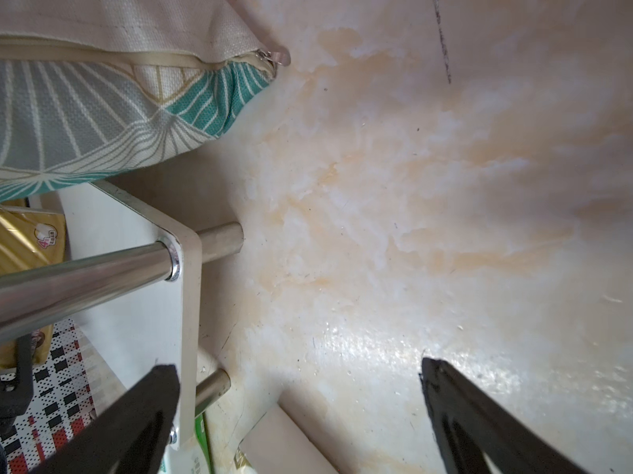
How much farther from the camera is pixel (524, 406) than pixel (567, 79)?
A) 3.2 centimeters B) 25.8 centimeters C) 12.8 centimeters D) 6.3 centimeters
A)

distance camera pixel (122, 431)
A) 10.5 centimeters B) 6.7 centimeters
B)

i need the depth for pixel (324, 96)
A) 33.8 centimeters B) 17.2 centimeters
B)

Given pixel (150, 266) and pixel (583, 373), return the one closer to the camera.
A) pixel (583, 373) B) pixel (150, 266)
A)

Length of the straight line joining pixel (150, 266) and pixel (583, 373)?
A) 23.9 centimeters B) 34.8 centimeters C) 50.6 centimeters
A)

